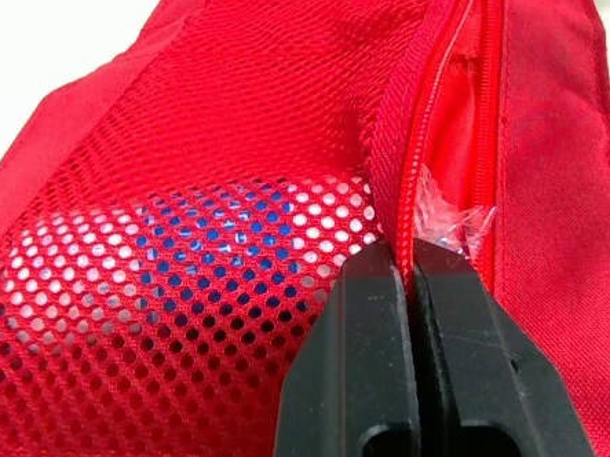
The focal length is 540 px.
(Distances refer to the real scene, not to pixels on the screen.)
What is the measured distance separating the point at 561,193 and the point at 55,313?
4.58 inches

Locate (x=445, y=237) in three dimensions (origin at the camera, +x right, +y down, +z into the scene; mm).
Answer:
(29, 2, 111)

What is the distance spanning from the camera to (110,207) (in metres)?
0.124

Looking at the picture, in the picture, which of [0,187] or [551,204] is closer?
[551,204]

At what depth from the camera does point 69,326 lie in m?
0.108

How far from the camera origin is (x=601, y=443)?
3.75 inches

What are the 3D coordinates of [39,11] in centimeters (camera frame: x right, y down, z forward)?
(-13.0, -10.7, 27.1)

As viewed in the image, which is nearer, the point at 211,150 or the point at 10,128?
the point at 211,150

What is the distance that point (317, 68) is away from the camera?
5.83 inches

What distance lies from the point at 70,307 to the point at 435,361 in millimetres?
77

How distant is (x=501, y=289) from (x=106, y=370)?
0.078 metres

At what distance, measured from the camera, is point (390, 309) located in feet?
0.224

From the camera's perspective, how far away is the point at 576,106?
0.148 metres

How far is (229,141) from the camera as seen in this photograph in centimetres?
13.4

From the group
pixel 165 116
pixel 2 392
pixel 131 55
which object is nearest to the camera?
pixel 2 392

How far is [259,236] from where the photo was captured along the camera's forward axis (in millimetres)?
110

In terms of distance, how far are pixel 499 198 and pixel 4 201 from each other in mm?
134

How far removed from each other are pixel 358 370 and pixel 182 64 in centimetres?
13.1

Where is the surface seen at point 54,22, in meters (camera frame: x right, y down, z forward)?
(-0.117, -0.096, 0.258)

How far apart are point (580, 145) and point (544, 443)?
107mm

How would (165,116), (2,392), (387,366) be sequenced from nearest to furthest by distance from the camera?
(387,366)
(2,392)
(165,116)

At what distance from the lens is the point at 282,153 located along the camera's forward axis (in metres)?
0.127

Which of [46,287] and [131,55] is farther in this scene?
[131,55]
